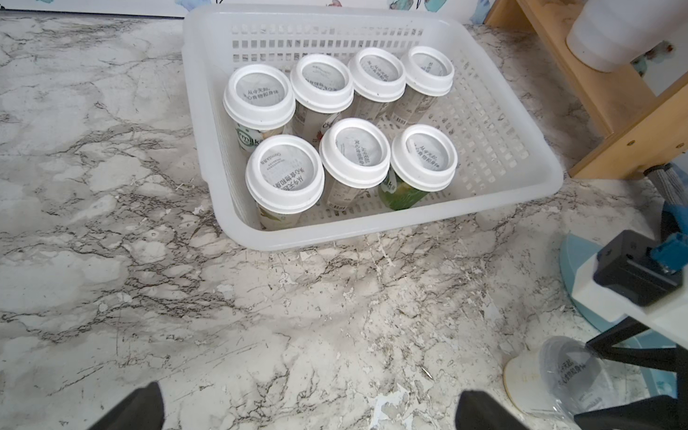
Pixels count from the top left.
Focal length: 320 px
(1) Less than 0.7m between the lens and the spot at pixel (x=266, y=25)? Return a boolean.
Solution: True
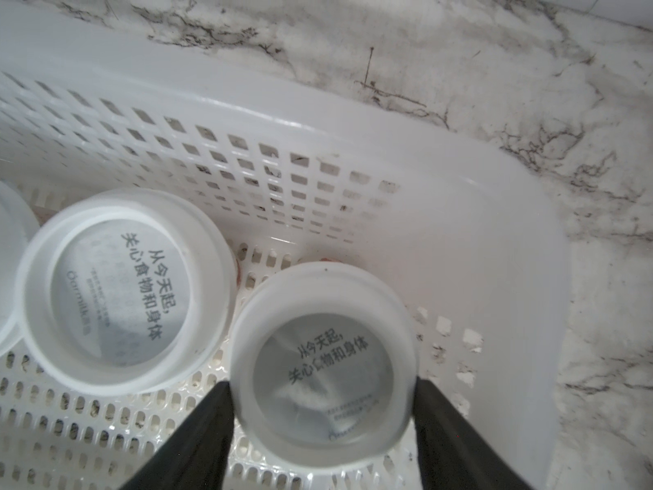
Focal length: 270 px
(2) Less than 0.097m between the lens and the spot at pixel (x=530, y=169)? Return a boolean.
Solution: False
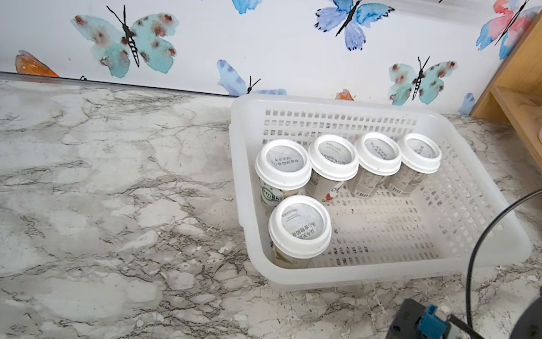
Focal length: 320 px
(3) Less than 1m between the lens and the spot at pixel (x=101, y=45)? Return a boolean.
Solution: True
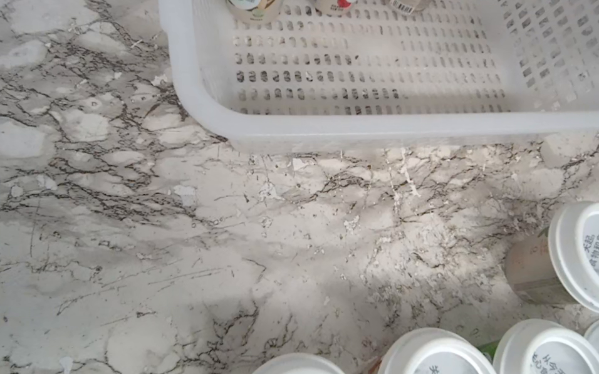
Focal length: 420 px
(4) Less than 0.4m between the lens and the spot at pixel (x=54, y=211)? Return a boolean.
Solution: True
